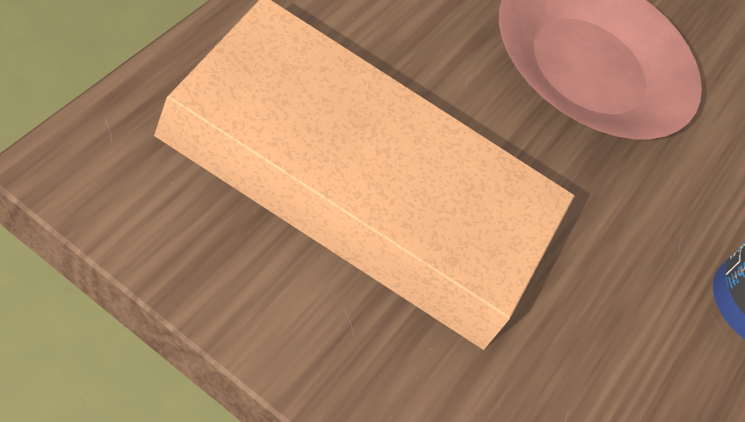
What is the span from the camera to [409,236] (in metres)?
0.673

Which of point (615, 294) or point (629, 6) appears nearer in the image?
point (615, 294)

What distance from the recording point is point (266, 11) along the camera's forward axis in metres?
0.734

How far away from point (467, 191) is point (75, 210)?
215 mm

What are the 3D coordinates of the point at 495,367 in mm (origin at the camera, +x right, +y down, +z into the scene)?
(68, 86, 688)

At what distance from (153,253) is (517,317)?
0.208 meters

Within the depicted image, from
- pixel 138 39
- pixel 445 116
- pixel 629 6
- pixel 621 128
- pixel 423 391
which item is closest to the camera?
pixel 423 391

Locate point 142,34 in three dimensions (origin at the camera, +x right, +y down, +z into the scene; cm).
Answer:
(-34.5, -26.4, 188.4)

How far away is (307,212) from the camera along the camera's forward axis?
682 millimetres

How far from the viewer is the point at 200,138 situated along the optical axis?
68.2 cm

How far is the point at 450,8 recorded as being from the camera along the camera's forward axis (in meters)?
0.847

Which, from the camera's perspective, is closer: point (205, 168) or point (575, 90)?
point (205, 168)

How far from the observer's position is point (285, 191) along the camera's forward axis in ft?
2.229

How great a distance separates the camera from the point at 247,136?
2.213 ft

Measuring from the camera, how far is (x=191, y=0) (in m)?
1.959

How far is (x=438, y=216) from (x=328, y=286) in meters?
0.072

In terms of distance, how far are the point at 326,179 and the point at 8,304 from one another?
98.6 centimetres
